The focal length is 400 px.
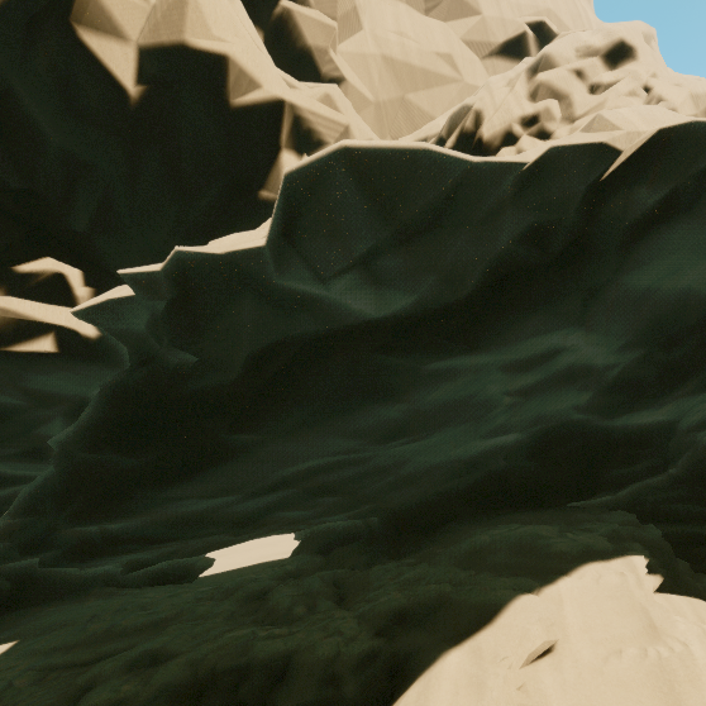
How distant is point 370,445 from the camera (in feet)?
24.3

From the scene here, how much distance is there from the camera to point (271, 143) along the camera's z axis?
9.40m

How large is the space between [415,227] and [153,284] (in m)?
2.60

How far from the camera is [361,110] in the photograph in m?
15.1

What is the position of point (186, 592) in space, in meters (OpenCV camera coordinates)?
(-4.69, 6.81, 11.63)

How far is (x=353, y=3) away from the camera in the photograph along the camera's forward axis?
14.4 metres

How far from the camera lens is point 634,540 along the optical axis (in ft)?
27.2

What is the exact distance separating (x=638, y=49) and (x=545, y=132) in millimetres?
3270

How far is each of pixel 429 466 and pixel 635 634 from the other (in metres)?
5.84

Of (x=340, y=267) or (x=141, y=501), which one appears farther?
(x=141, y=501)

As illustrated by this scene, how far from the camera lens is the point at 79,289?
9.18 m

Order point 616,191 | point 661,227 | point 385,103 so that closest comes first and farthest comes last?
point 616,191 < point 661,227 < point 385,103

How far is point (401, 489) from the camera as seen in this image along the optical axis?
1078cm

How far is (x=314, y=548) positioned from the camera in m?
14.3

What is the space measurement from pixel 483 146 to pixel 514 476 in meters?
8.90

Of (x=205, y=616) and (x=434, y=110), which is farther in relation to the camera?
(x=434, y=110)

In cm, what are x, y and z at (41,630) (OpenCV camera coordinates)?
(-780, 699, 1047)

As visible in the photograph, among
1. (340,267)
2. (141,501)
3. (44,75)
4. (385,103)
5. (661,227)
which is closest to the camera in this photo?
(340,267)

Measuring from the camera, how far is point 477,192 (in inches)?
166

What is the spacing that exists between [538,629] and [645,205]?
18.4ft

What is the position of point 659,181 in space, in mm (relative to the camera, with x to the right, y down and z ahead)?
(3568, -1986, 4553)

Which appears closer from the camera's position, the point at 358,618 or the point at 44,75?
the point at 358,618

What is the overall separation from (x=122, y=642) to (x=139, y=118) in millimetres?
11433
